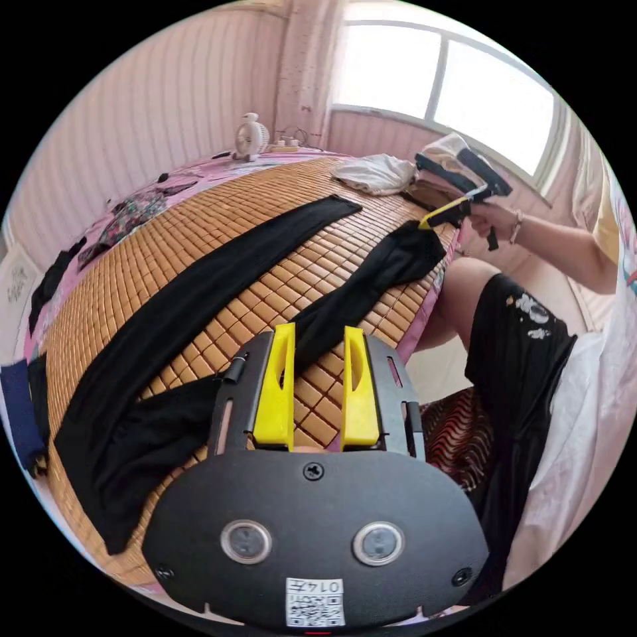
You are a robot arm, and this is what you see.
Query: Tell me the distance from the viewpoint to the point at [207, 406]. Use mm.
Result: The depth is 182 millimetres.
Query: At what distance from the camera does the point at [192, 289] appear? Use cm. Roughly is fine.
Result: Estimated at 27 centimetres.
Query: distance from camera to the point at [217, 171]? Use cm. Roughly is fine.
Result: 68 centimetres from the camera.
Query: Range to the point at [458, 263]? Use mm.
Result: Close to 356 millimetres.
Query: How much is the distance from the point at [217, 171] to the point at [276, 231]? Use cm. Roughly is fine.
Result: Roughly 81 centimetres in a straight line.
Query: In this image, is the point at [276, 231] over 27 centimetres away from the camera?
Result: Yes.
